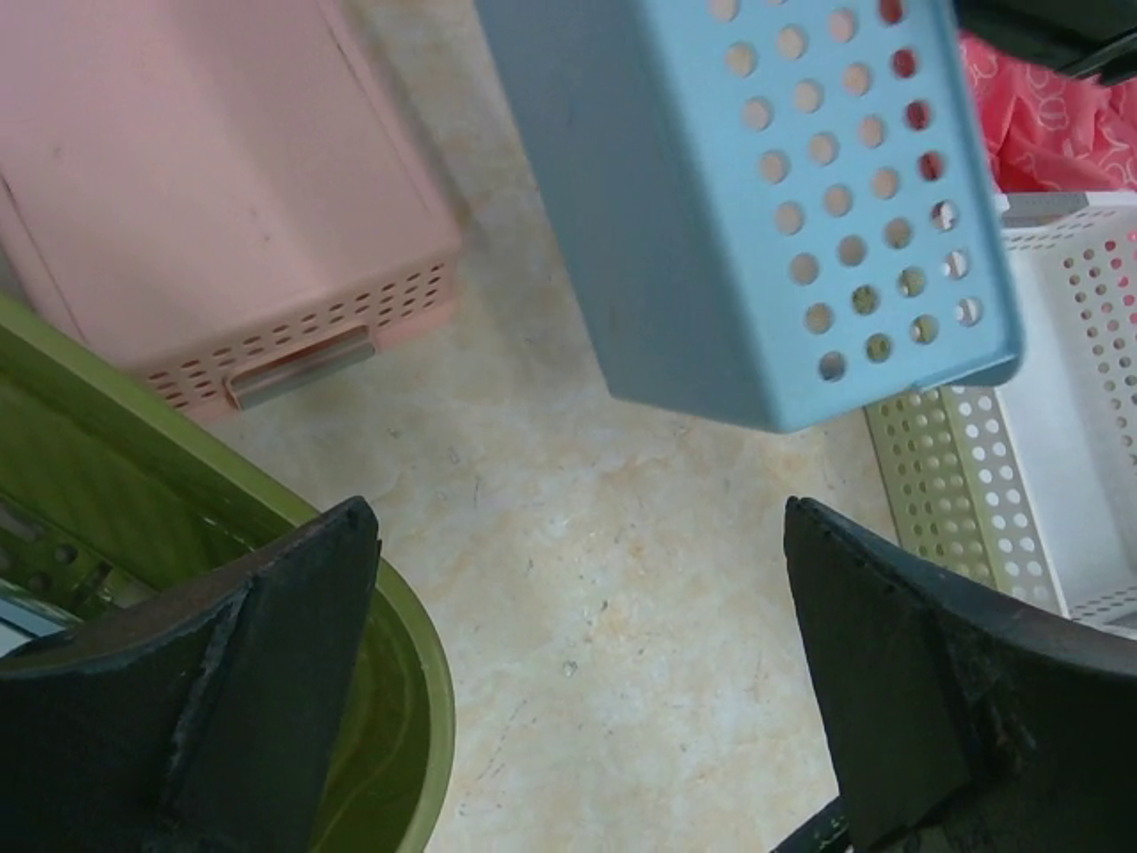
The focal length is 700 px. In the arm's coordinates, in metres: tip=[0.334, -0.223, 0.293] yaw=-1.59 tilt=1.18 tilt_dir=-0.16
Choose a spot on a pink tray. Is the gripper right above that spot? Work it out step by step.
Pink tray: pixel (222, 212)
Going straight down, the gripper lands at: (438, 587)
Offset right in the image ≈ -0.121 m
Offset up in the image ≈ 0.165 m
Image right, in the arm's axes = (cos(yaw), sin(yaw)) = (cos(-1.59), sin(-1.59)) = (-0.019, -1.000)
Image up, in the arm's axes = (-sin(yaw), cos(yaw)) = (1.000, -0.019)
Move = offset right × image right + offset up × image up = -0.121 × (-0.019, -1.000) + 0.165 × (1.000, -0.019) = (0.167, 0.118) m
New position = tip + move = (0.334, -0.223) + (0.167, 0.118) = (0.501, -0.105) m
Distance to move = √(0.167² + 0.118²) = 0.204 m
Lined up (within 0.02 m)? 0.204 ≥ 0.02, so no
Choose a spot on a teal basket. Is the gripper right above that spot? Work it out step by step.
Teal basket: pixel (764, 178)
Going straight down, the gripper lands at: (438, 587)
Offset right in the image ≈ 0.054 m
Offset up in the image ≈ 0.098 m
Image right, in the arm's axes = (cos(yaw), sin(yaw)) = (cos(-1.59), sin(-1.59)) = (-0.019, -1.000)
Image up, in the arm's axes = (-sin(yaw), cos(yaw)) = (1.000, -0.019)
Move = offset right × image right + offset up × image up = 0.054 × (-0.019, -1.000) + 0.098 × (1.000, -0.019) = (0.097, -0.056) m
New position = tip + move = (0.334, -0.223) + (0.097, -0.056) = (0.431, -0.279) m
Distance to move = √(0.097² + (-0.056)²) = 0.112 m
Lined up (within 0.02 m)? 0.112 ≥ 0.02, so no
